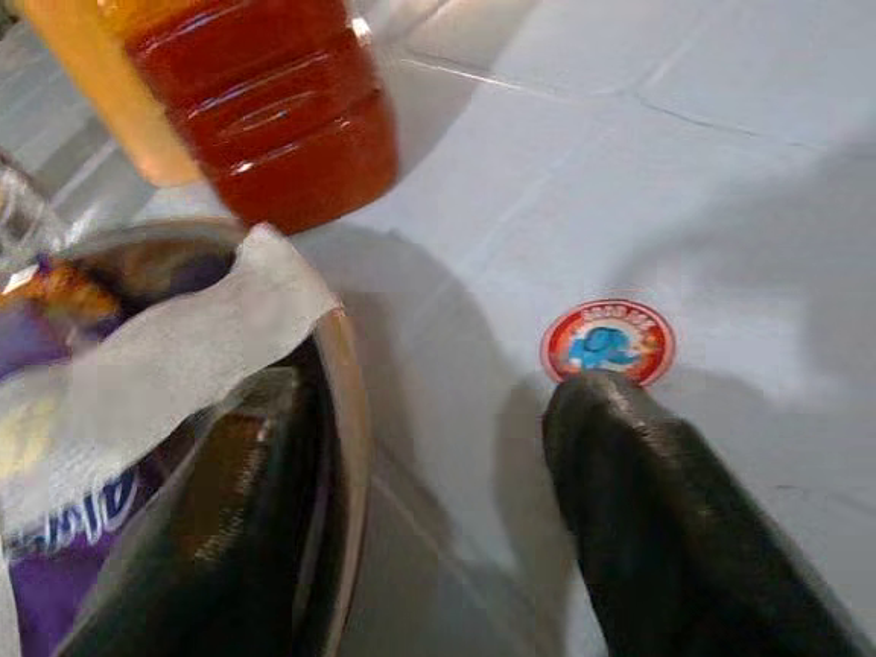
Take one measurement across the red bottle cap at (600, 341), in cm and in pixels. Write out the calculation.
Real span ≈ 2.4 cm
Opposite edges: (543, 338), (674, 345)
Span in the image = sqrt((674 - 543)^2 + (345 - 338)^2) = 131 px
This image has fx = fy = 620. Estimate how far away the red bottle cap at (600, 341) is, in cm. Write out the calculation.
Distance from the camera = focal length * real span / span in the image = 620 * 2.4 / 131 = 11.4 cm
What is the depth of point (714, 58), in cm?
16.1
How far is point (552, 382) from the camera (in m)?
0.115
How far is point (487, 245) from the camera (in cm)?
14.9
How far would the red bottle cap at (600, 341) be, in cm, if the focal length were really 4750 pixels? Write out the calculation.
Distance from the camera = focal length * real span / span in the image = 4750 * 2.4 / 131 = 87.0 cm
